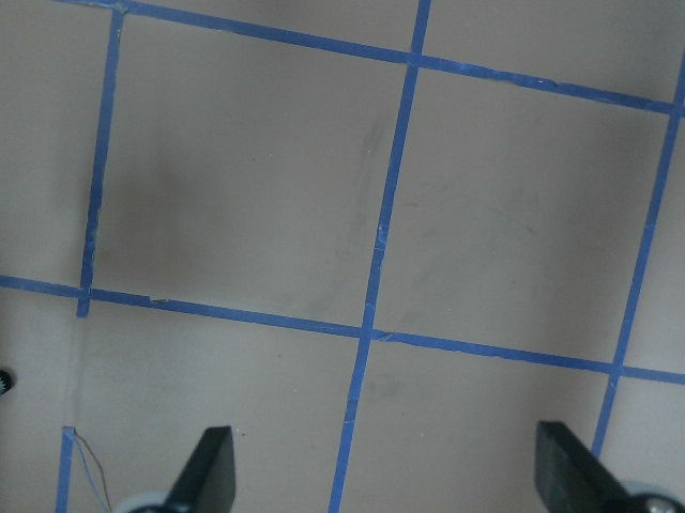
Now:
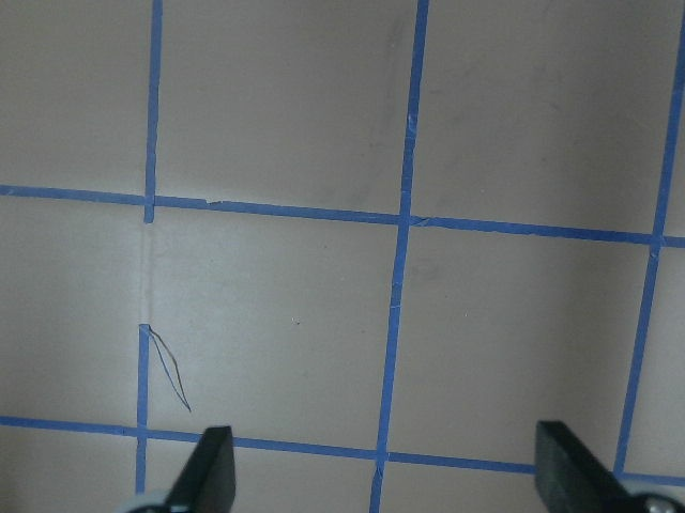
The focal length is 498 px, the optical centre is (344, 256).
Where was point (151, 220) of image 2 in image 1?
[84, 315]
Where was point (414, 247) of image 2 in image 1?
[374, 362]
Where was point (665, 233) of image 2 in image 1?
[624, 363]
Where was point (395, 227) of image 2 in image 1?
[356, 339]
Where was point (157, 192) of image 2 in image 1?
[94, 285]
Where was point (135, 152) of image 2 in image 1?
[71, 238]
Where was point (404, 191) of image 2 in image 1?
[368, 304]
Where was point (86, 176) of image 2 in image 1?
[10, 261]
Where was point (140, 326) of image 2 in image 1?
[64, 429]
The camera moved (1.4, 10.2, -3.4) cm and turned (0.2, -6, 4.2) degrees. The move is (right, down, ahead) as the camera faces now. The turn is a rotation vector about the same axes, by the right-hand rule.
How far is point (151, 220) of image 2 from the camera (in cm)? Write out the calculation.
In image 1: (84, 315)
Lens distortion: small
With the camera's turn undone = (84, 315) rotated by (-0.2, 6, -4.2) degrees = (152, 330)
Shift in y = 330 − 220 = 110 px
Pixels from centre = 330 − 256 = 74 px
Depth = (focal length × move down − pixels from centre × move ahead) ÷ shift = (498 × 10.2 − 74 × (-3.4)) ÷ 110 = (5079.6 − (-251.6)) ÷ 110 = 5331.2 ÷ 110 = 48.5 cm
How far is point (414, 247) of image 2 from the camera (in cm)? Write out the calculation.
In image 1: (374, 362)
Lens distortion: small
With the camera's turn undone = (374, 362) rotated by (-0.2, 6, -4.2) degrees = (435, 361)
Shift in y = 361 − 247 = 114 px
Pixels from centre = 361 − 256 = 105 px
Depth = (focal length × move down − pixels from centre × move ahead) ÷ shift = (498 × 10.2 − 105 × (-3.4)) ÷ 114 = (5079.6 − (-357)) ÷ 114 = 5436.6 ÷ 114 = 47.7 cm
